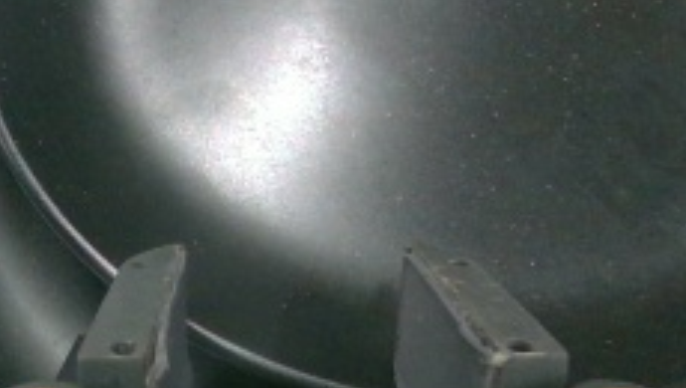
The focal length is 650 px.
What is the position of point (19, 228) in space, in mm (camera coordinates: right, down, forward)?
(-58, 6, 109)

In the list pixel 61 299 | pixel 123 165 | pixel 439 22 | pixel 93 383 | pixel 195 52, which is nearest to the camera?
pixel 93 383

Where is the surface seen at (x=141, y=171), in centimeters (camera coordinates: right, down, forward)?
(-4.1, -0.5, 12.9)

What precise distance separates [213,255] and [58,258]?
0.092 ft

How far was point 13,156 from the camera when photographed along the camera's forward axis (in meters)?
0.104

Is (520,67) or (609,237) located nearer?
(609,237)

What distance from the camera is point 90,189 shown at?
4.49 inches

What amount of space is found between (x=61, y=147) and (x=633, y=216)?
11.8 cm

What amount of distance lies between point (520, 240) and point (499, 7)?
73 mm

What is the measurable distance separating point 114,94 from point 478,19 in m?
0.098

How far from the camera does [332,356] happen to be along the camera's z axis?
101 mm

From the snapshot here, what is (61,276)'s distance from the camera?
0.105m

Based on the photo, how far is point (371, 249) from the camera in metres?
0.133

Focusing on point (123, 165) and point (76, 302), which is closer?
point (76, 302)

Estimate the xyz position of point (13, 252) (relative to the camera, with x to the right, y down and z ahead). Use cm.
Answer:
(-5.7, 1.0, 10.5)

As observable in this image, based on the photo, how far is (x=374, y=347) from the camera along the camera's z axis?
0.355 feet

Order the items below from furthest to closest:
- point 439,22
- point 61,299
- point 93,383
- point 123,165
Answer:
1. point 439,22
2. point 123,165
3. point 61,299
4. point 93,383

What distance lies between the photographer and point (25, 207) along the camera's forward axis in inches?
4.44

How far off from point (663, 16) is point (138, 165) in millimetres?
140

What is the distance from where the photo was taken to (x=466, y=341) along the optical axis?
76 mm

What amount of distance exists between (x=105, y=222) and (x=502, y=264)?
0.078 meters

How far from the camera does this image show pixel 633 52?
0.182 m

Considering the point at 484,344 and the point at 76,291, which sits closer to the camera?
the point at 484,344
